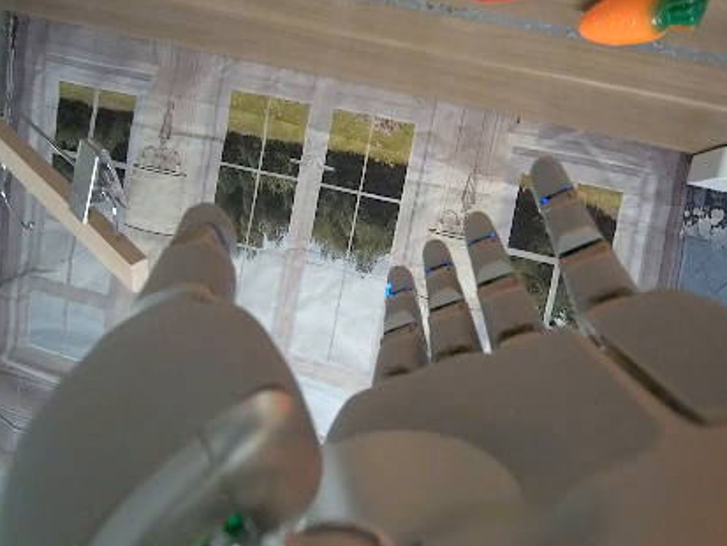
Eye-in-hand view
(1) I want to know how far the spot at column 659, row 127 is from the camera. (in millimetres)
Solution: About 553 mm
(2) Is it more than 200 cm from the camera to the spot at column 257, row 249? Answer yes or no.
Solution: No
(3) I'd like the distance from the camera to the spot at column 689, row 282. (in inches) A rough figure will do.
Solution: About 24 in
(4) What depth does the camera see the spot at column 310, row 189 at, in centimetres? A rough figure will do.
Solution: About 71 cm
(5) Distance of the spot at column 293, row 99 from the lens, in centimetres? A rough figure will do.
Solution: About 70 cm
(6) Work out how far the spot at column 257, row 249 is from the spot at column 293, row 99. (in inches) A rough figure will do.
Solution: About 10 in
